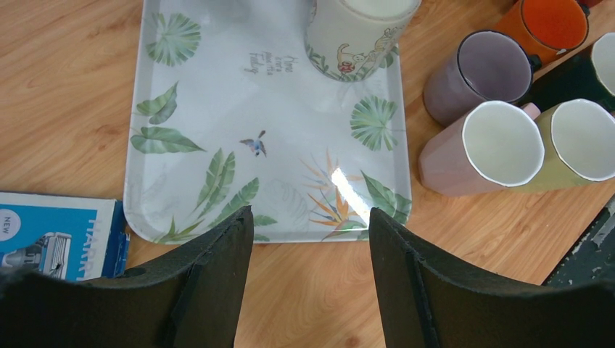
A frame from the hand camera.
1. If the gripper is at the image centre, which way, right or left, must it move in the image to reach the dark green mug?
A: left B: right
B: right
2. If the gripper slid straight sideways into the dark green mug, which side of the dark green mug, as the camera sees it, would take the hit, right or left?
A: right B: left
B: left
